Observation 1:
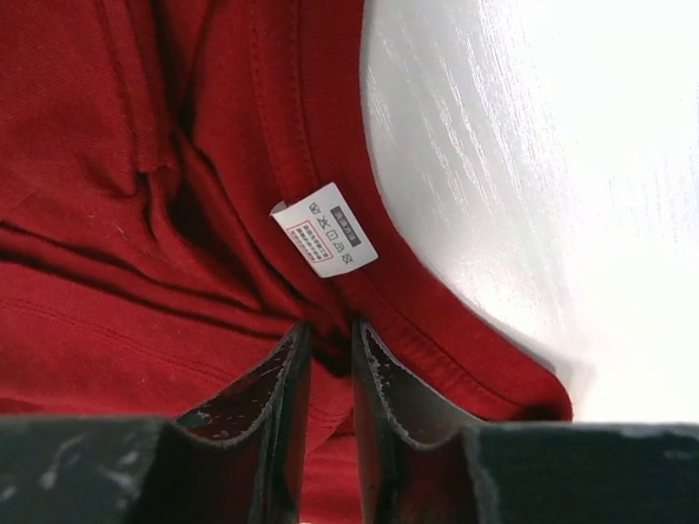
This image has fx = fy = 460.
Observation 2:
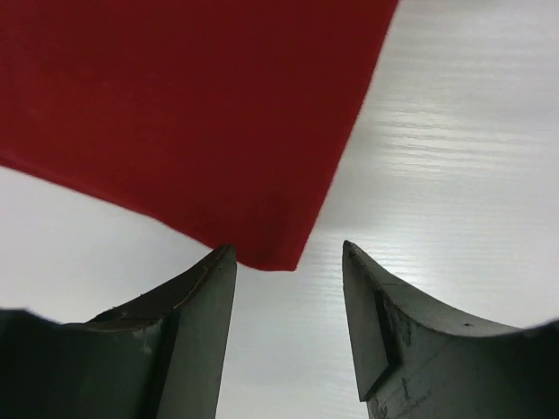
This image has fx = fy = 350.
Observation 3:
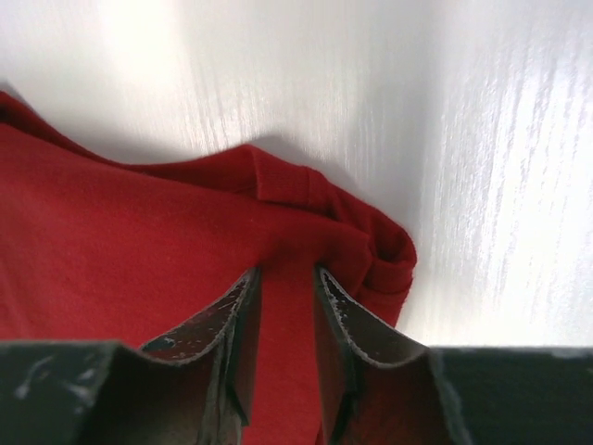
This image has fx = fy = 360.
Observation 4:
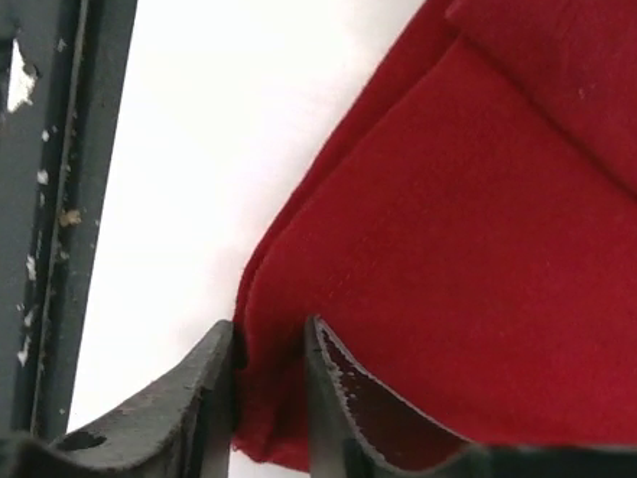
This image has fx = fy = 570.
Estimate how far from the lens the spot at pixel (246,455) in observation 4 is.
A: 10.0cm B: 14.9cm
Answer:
B
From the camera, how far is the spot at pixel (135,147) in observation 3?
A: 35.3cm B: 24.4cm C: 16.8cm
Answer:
C
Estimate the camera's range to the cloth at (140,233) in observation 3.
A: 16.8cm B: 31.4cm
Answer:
A
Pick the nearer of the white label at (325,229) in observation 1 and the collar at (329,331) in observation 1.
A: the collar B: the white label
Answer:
B
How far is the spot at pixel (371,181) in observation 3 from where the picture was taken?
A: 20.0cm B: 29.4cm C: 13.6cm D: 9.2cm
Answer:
C
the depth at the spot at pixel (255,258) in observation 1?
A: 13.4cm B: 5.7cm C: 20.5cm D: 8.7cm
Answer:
A
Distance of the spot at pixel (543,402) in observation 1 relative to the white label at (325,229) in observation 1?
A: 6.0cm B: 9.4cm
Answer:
B
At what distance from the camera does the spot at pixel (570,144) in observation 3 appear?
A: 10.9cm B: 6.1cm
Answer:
A
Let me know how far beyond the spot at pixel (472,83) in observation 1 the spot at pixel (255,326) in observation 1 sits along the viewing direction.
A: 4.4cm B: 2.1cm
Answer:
A
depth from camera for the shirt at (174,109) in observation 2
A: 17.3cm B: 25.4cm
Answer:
A
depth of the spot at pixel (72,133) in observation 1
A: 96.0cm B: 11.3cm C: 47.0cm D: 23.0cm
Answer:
B
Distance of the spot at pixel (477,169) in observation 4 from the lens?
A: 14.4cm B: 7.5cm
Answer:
A
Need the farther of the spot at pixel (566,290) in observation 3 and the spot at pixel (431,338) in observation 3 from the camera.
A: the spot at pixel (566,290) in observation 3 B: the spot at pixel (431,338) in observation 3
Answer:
B
